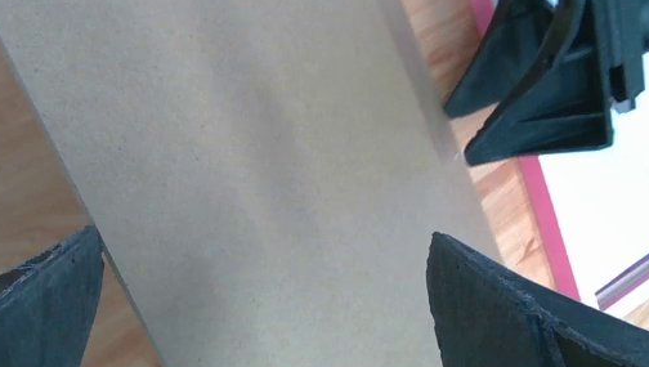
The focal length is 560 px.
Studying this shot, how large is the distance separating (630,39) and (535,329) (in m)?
0.265

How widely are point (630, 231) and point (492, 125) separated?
0.757 ft

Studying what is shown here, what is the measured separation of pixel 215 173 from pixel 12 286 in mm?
168

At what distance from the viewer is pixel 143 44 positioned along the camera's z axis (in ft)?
0.777

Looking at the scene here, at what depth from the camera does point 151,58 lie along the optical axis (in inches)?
9.42

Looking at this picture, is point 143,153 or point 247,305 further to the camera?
point 247,305

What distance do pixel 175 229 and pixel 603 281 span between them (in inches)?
14.85

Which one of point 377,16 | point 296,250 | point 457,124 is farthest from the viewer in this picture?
point 457,124

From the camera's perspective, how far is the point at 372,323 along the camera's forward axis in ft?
1.085

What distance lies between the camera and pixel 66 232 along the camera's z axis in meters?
0.284

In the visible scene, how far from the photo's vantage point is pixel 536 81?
31.7 centimetres

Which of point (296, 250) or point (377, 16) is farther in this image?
point (377, 16)

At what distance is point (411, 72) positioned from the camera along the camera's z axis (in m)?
0.384

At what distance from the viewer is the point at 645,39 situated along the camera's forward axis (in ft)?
1.039

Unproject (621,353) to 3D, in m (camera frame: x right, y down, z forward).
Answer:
(0.039, 0.023, 0.078)

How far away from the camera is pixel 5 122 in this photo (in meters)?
0.270

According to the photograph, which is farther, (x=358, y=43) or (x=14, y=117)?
(x=358, y=43)

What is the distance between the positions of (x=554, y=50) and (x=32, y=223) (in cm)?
28.8

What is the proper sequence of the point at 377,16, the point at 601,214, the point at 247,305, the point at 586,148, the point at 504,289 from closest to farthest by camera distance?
1. the point at 504,289
2. the point at 247,305
3. the point at 586,148
4. the point at 377,16
5. the point at 601,214

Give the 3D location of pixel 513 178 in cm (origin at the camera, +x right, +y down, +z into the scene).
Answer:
(14.1, -0.4, 43.7)

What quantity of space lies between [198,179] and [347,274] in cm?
11.1

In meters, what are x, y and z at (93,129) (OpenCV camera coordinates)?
(-0.093, -0.022, 0.215)

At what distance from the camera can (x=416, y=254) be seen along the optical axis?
1.193 ft
